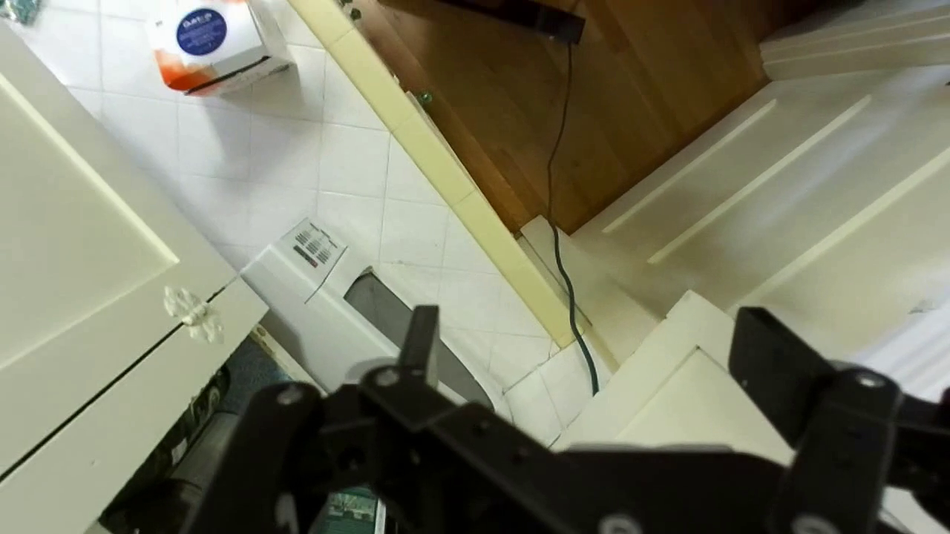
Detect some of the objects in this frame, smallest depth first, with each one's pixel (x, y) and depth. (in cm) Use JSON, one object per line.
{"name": "white cabinet door", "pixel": [64, 486], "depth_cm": 29.0}
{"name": "white cabinet door", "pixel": [92, 248], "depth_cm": 41.8}
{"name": "white cabinet door", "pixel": [700, 403], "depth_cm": 52.1}
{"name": "white door", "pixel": [677, 388], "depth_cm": 55.3}
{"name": "white cardboard box", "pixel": [201, 47], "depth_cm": 68.6}
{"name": "white door", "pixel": [819, 202], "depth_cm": 111.9}

